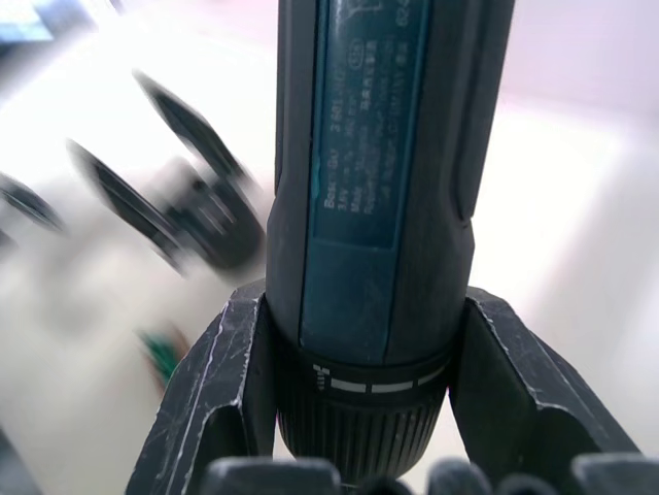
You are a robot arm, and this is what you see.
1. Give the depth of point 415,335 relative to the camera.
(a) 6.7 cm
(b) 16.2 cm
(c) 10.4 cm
(a) 6.7 cm
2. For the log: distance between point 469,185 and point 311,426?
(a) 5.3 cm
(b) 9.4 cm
(a) 5.3 cm
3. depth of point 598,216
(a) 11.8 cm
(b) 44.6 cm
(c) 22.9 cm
(c) 22.9 cm
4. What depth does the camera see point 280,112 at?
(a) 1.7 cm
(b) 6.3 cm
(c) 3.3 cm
(b) 6.3 cm
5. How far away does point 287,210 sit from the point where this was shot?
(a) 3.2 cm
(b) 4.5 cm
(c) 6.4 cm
(c) 6.4 cm
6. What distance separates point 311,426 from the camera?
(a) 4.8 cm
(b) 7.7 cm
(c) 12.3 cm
(b) 7.7 cm
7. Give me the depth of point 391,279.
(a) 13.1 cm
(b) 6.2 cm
(b) 6.2 cm
